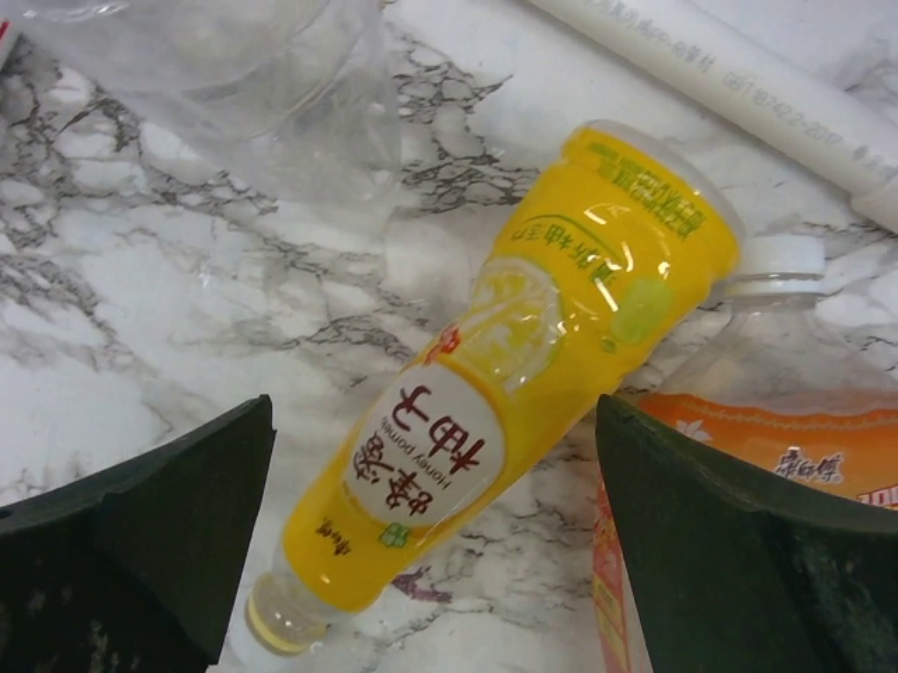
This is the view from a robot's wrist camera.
To get my fingers lined up with the yellow bottle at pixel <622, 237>, which way and how far do I move sideways (centimeters)?
Looks like 5.1 cm to the right.
left/right distance from the fingertips to the cap at pixel <780, 265>
Give it in centimeters.
10.9 cm to the right.
From the fingertips, how far forward (along the gripper axis) is the yellow bottle (centimeters)?
3.3 cm.
Approach-axis distance from fingertips to the cap at pixel <780, 265>, please. Give it in centimeters.
4.6 cm or so.
